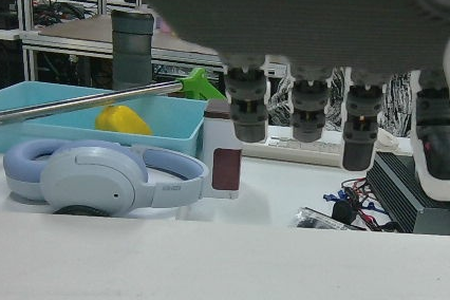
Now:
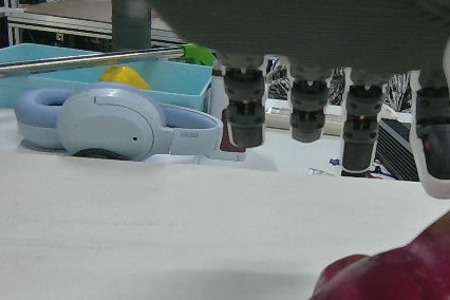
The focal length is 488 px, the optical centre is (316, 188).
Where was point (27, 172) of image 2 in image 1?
[8, 235]
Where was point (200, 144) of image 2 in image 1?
[183, 196]
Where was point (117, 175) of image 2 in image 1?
[96, 236]
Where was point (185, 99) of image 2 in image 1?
[175, 143]
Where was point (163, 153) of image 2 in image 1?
[145, 207]
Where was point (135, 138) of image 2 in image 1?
[116, 195]
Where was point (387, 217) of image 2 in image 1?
[361, 277]
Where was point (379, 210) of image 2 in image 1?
[355, 270]
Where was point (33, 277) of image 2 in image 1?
out of view
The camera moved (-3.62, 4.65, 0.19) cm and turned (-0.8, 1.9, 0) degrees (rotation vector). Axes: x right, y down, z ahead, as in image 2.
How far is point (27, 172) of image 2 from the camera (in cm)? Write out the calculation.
In image 1: (8, 235)
Lens distortion: small
With the camera's turn undone = (8, 235) rotated by (0.8, -1.9, 0) degrees = (-15, 229)
Parallax in y = 229 - 172 = 57 px
Pixels from centre = 229 - 188 = 41 px
Depth = (focal length × move down - pixels from centre × move ahead) / parallax = (488 × 4.65 - 41 × 0.19) / 57 = (2269.2 - 7.79) / 57 = 2261.41 / 57 = 39.7 cm
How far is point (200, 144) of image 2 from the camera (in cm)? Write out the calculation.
In image 1: (183, 196)
Lens distortion: small
With the camera's turn undone = (183, 196) rotated by (0.8, -1.9, 0) degrees = (165, 189)
Parallax in y = 189 - 144 = 45 px
Pixels from centre = 189 - 188 = 1 px
Depth = (focal length × move down - pixels from centre × move ahead) / parallax = (488 × 4.65 - 1 × 0.19) / 45 = (2269.2 - 0.19) / 45 = 2269.01 / 45 = 50.4 cm
